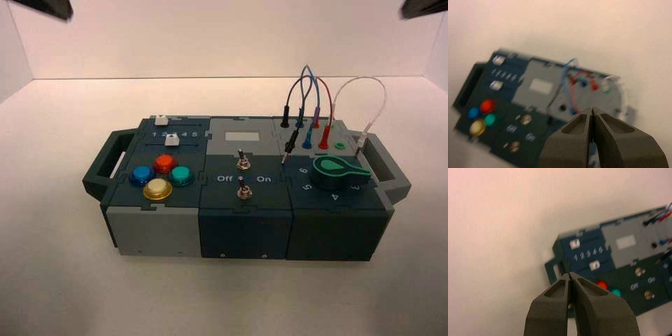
Q: What's the depth of the bottom switch near x=514, y=146 in this frame?
1: 9.3 in
2: 13.8 in
A: 2
Q: Pick the nearer of pixel x=642, y=122 and pixel x=501, y=31.
1: pixel x=642, y=122
2: pixel x=501, y=31
A: 1
Q: From the camera, how far is pixel x=536, y=16?
1: 21.4 in
2: 33.7 in
A: 1
